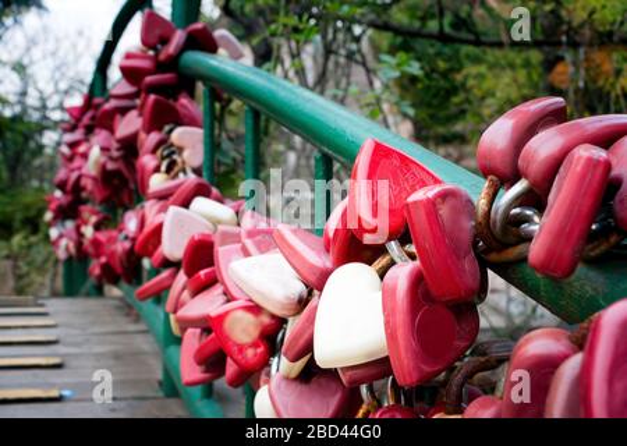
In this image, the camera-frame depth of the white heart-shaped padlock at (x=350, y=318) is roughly 56 cm.
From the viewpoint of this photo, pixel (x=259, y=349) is 69 cm away.
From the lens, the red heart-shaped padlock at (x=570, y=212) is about 46 cm away.
